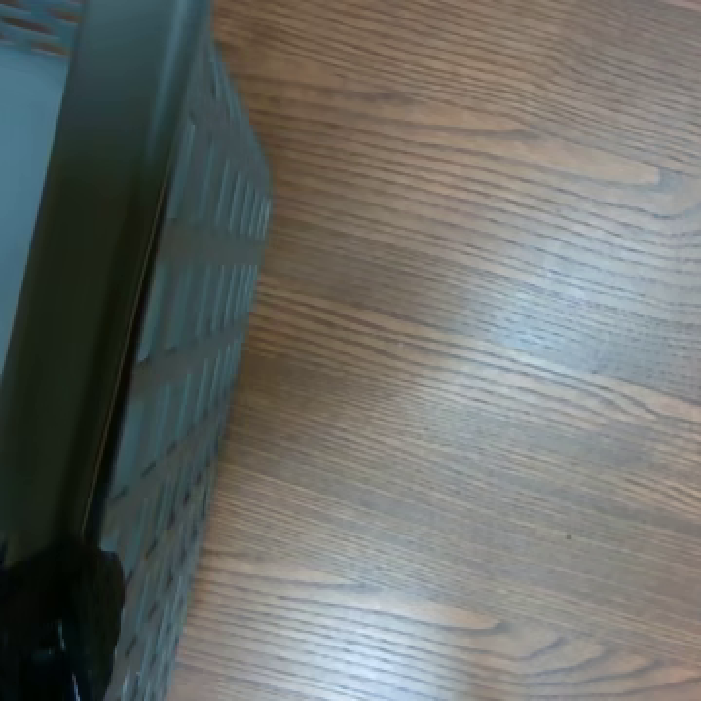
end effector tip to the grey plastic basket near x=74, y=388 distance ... 58 mm
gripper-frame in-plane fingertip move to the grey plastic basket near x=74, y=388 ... left: 51 mm; up: 24 mm
